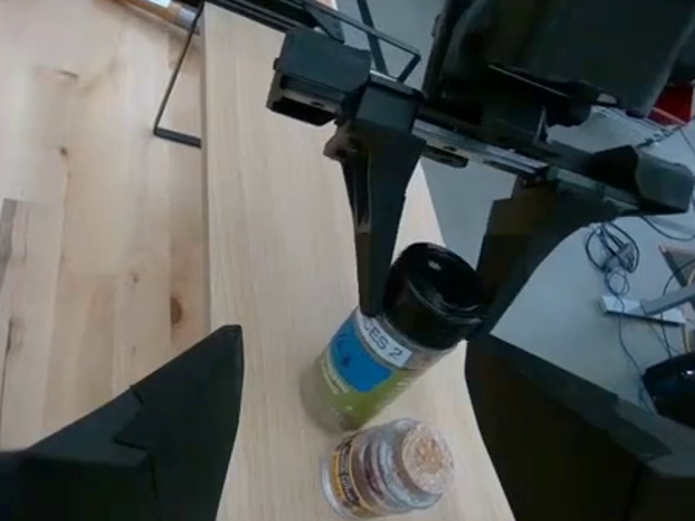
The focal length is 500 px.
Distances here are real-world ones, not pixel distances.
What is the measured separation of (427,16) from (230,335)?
320.9 cm

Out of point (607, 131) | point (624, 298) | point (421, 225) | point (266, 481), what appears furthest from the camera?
point (607, 131)

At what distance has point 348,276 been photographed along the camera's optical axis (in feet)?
1.10

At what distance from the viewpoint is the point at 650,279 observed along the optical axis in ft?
9.24

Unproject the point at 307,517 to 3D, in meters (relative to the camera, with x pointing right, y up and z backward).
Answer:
(-0.020, -0.125, -0.243)

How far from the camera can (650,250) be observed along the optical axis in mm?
2988

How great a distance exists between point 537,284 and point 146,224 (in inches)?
80.23

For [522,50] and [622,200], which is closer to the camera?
[522,50]

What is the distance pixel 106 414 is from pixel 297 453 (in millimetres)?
206

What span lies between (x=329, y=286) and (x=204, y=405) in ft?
0.81

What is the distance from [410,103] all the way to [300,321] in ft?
0.49

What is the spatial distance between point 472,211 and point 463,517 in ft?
6.53

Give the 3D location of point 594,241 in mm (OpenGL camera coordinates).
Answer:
(1262, 98, -2676)

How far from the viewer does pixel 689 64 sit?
161 mm

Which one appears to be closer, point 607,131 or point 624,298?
point 624,298

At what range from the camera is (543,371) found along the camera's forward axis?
0.286ft

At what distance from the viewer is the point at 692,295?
247.8 cm

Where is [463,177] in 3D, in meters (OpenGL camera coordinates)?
(0.509, 0.368, -2.292)

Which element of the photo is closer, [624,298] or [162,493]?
[162,493]

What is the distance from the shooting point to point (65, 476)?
0.131 ft

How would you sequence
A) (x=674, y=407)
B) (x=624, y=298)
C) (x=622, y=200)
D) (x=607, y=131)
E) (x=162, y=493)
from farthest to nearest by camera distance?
(x=607, y=131), (x=624, y=298), (x=674, y=407), (x=622, y=200), (x=162, y=493)

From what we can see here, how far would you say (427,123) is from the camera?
205mm

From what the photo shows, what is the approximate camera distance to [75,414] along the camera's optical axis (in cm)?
33.4
